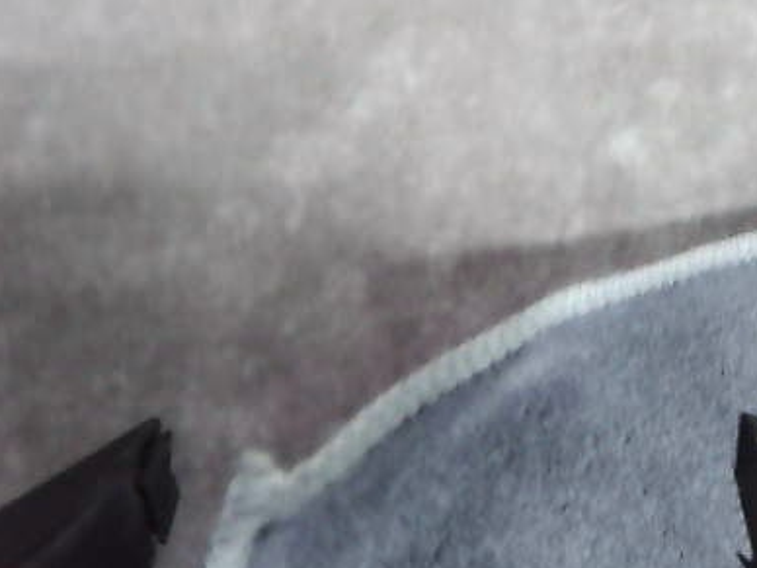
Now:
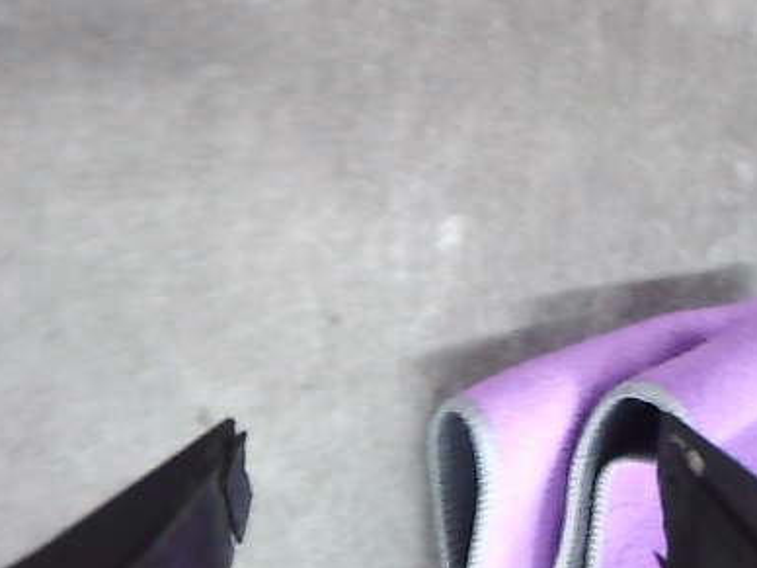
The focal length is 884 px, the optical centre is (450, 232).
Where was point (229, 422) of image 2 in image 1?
on the gripper
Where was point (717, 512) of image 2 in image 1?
on the gripper
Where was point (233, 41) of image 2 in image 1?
out of view
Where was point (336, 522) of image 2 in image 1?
out of view
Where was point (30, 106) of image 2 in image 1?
out of view
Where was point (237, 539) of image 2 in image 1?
on the gripper
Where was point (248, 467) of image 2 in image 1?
on the gripper
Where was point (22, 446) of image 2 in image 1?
out of view
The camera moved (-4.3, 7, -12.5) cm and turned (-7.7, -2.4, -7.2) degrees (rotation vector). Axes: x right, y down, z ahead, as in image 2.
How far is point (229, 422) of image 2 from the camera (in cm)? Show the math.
Match in image 1: it moves with the camera, so can't triangulate
Depth by eye ≈ 13.0 cm
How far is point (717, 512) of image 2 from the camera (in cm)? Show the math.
Match in image 1: it moves with the camera, so can't triangulate
Depth by eye ≈ 9.9 cm
